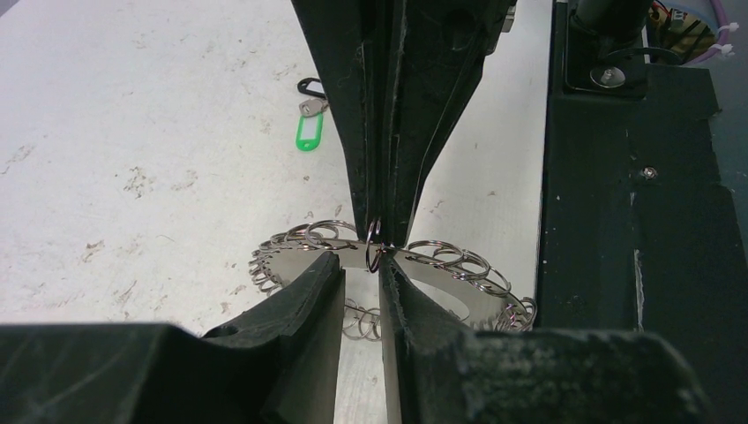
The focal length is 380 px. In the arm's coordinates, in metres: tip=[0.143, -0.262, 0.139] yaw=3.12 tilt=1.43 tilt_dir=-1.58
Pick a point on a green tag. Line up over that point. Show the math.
Green tag: at (310, 124)
Going straight down, the gripper lands at: (358, 260)
Gap right in the image ~ -0.066 m
Gap up in the image ~ 0.201 m
Image right, in the arm's axes = (cos(yaw), sin(yaw)) = (cos(3.12), sin(3.12)) = (-1.000, 0.022)
Image up, in the arm's axes = (-sin(yaw), cos(yaw)) = (-0.022, -1.000)
Move = gap right * image right + gap up * image up = -0.066 * (-1.000, 0.022) + 0.201 * (-0.022, -1.000) = (0.062, -0.202) m
Target = tip + move = (0.143, -0.262) + (0.062, -0.202) = (0.205, -0.464) m
Length of the move = sqrt(0.062**2 + (-0.202)**2) = 0.211 m
Lined up before moving (within 0.02 m)? 0.211 >= 0.02, so no
